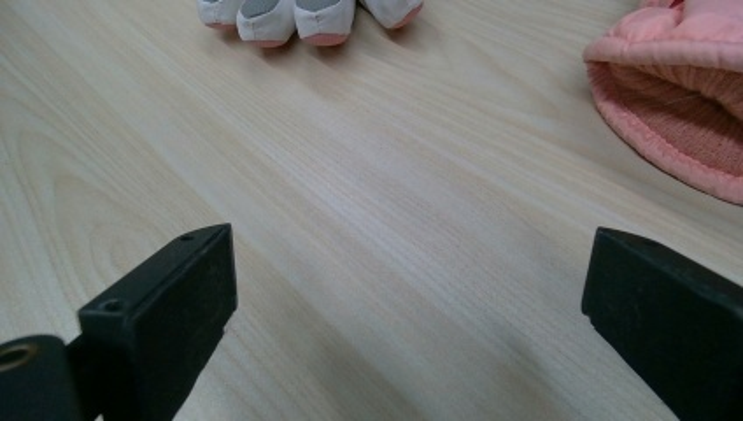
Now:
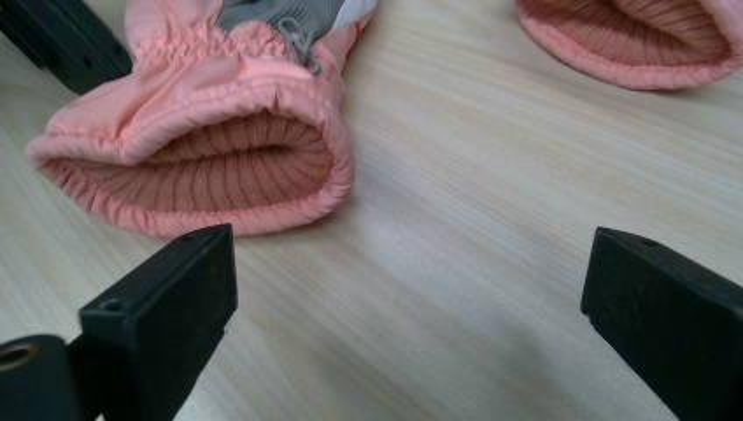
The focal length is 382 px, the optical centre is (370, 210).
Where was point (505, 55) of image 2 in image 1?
[577, 143]
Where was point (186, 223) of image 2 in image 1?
hidden
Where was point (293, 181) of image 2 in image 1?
moved
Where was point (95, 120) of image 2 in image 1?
moved
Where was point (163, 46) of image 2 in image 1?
moved
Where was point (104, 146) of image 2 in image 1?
moved
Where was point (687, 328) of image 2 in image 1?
on the gripper
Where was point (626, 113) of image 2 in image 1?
[727, 234]
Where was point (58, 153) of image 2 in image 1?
moved
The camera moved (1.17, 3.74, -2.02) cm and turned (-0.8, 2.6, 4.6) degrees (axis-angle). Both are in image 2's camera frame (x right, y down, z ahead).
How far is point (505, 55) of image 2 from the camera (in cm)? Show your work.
Match in image 1: (577, 143)
Lens distortion: small
Corrected for the turn = (577, 143) rotated by (0.8, -2.6, -4.6) degrees = (550, 124)
Parallax in y = 124 - 55 = 69 px
Pixels from centre = 124 - 210 = -86 px
Depth = (focal length × move down - pixels from centre × move ahead) / parallax = (382 × 3.74 - (-86) × (-2.02)) / 69 = (1428.68 - 173.72) / 69 = 1254.96 / 69 = 18.2 cm
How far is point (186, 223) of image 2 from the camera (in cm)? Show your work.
Match in image 1: hidden, so can't triangulate
Depth ≈ 13.1 cm
